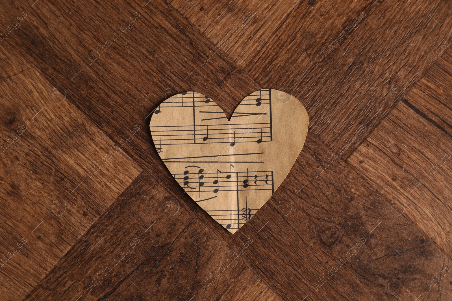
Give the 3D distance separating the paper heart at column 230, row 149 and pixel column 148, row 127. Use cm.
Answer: 3.7 centimetres
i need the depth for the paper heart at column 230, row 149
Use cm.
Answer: 16.2 centimetres
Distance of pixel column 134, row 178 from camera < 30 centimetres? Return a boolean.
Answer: true
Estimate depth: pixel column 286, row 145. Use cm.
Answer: 16.3 centimetres
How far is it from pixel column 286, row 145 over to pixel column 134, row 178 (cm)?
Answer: 6.6 centimetres
